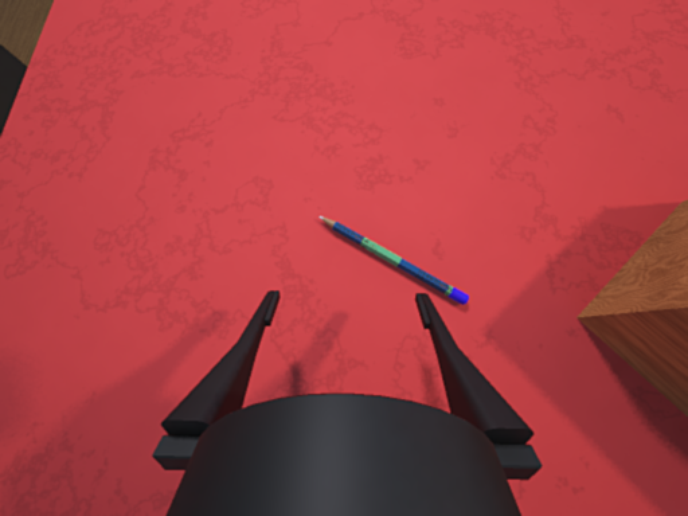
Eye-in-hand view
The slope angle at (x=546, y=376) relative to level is 0°.
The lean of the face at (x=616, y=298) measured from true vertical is 0°.
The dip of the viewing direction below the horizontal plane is 73°.
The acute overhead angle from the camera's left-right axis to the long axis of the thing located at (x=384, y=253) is 32°.
